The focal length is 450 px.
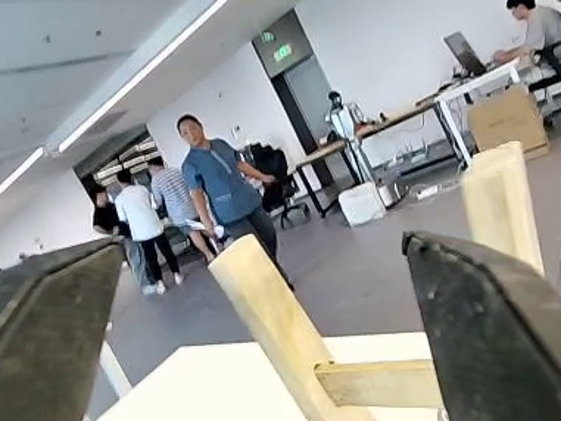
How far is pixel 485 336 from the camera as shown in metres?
0.069

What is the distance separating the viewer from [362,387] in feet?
0.679

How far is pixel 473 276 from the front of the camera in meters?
0.073

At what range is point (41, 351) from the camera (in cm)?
6.8

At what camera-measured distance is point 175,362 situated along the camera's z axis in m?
0.784

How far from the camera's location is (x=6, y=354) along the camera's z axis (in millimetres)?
63

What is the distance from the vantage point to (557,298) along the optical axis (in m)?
0.069

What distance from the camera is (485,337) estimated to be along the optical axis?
69 millimetres

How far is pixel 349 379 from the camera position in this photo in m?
0.211
